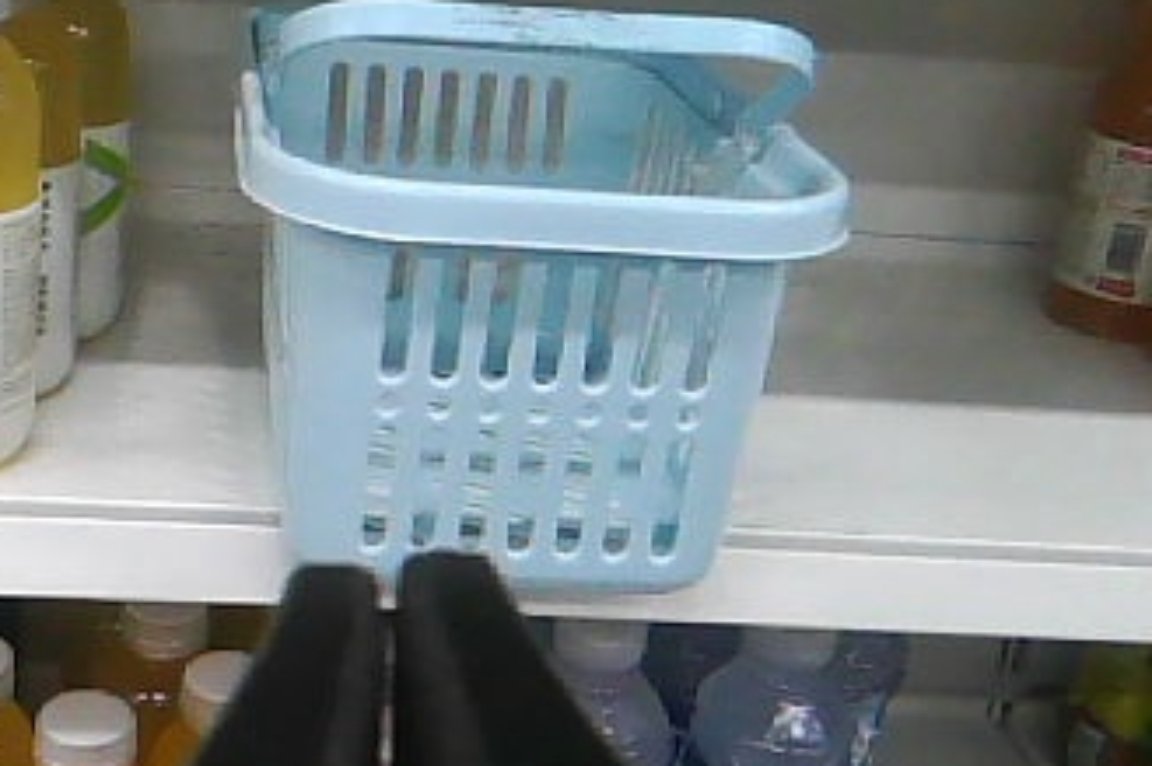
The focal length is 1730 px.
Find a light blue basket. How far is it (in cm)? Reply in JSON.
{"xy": [544, 225], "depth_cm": 51.3}
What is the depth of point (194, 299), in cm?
82.1
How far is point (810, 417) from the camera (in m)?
0.757
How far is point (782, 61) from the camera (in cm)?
53.3
